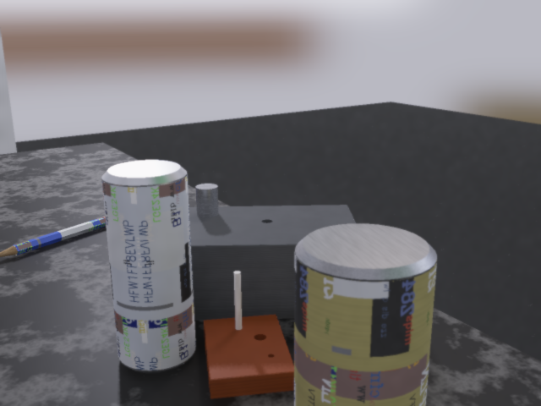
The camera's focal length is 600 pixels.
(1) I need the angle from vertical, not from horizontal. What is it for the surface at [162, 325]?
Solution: ~0°
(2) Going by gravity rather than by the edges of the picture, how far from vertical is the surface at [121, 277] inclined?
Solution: ~0°
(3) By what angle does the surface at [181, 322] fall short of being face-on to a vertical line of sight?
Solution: ~90°
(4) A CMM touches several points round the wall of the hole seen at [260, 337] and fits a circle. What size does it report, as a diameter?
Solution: ~0.3 inches
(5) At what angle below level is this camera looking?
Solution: ~17°
